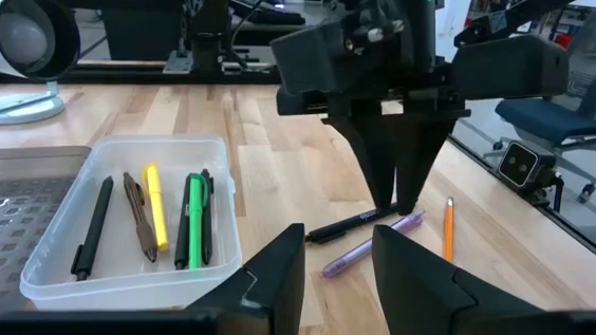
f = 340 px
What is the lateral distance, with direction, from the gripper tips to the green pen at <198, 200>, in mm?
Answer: left by 115 mm
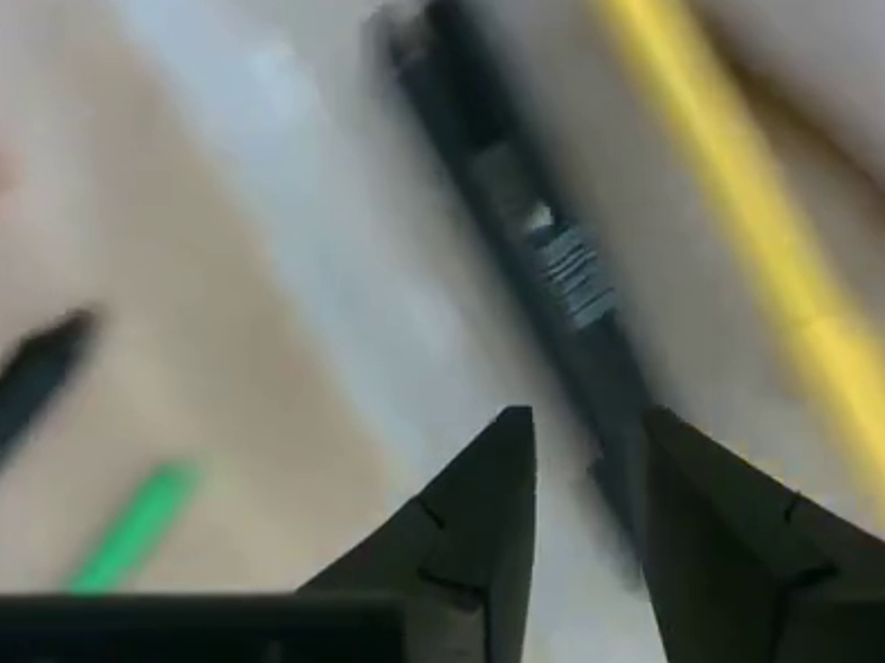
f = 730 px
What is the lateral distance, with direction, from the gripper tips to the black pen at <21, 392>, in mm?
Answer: left by 126 mm
